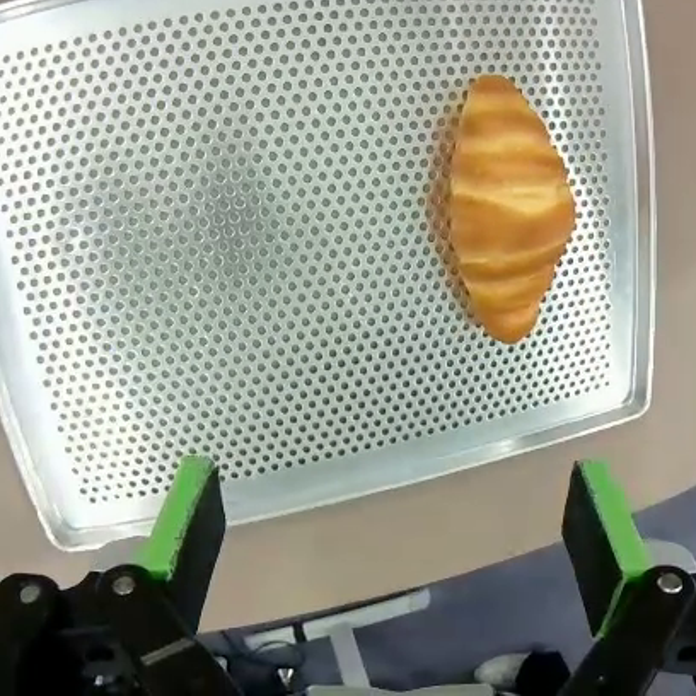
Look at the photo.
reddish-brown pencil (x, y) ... not in the image
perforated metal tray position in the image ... column 190, row 219
